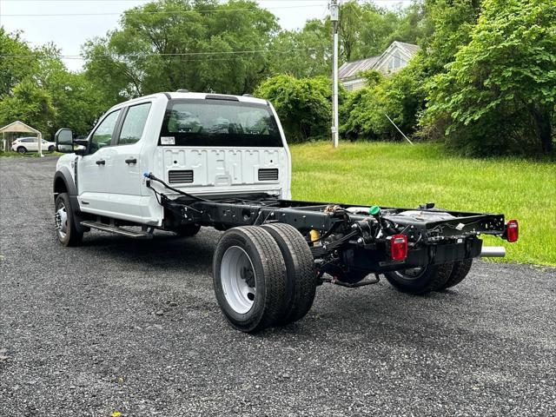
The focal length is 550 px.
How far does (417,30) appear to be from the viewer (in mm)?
57844

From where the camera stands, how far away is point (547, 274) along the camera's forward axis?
6.41 metres

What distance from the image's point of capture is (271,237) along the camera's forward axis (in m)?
4.34

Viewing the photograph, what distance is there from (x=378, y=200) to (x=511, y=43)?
9822 millimetres

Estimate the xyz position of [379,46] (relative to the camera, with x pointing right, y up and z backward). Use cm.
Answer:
(1265, 2026, -6869)

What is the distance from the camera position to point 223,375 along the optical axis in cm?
357

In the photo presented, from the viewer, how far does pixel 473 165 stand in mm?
18969

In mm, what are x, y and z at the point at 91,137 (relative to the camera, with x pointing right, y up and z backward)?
(-2598, 987, -7660)

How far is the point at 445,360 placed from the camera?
382cm

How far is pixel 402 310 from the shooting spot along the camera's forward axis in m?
4.96

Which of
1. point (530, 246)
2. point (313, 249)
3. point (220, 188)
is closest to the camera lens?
point (313, 249)

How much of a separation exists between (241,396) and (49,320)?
2274 mm

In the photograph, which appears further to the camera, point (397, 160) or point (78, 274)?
point (397, 160)

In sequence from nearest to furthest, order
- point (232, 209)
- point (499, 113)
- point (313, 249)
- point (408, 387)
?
point (408, 387) < point (313, 249) < point (232, 209) < point (499, 113)

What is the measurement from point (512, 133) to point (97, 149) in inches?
729

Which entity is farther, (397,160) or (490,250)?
(397,160)

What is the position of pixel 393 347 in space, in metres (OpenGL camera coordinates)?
(0.86, -1.02, -4.05)

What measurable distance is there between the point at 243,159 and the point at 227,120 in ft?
1.68

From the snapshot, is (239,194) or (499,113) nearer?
(239,194)

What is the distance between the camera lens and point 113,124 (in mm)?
7141

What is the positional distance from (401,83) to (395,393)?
1074 inches

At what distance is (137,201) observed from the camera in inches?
249

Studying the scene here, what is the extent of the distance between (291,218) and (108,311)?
1872mm
